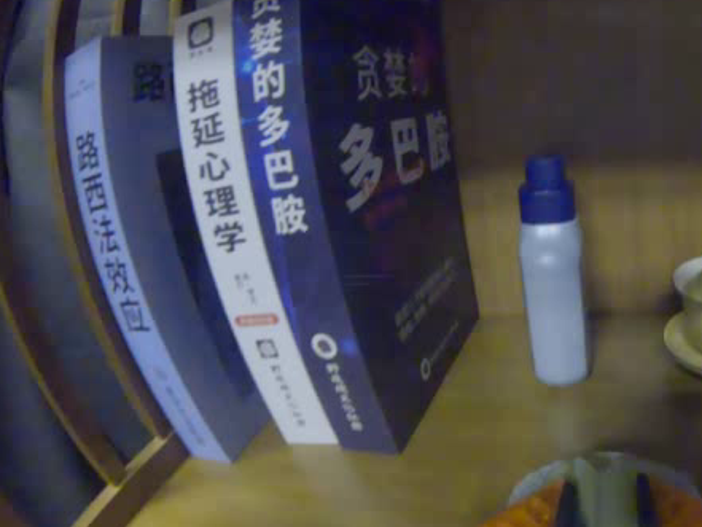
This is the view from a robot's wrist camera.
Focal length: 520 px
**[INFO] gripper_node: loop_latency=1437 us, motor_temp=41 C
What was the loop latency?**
The loop latency was 1437 us.

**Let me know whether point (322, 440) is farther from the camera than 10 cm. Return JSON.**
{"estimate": true}

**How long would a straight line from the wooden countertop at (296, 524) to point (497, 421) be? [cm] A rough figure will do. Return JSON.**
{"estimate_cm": 12}

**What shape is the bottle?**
Roughly cylindrical, narrowing at the top

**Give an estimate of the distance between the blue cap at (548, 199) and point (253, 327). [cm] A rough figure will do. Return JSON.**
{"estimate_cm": 16}

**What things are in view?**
There are some upright books, a white bottle with a blue cap, part of a cup and saucer, and a wooden rack on a wooden surface.

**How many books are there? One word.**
Three

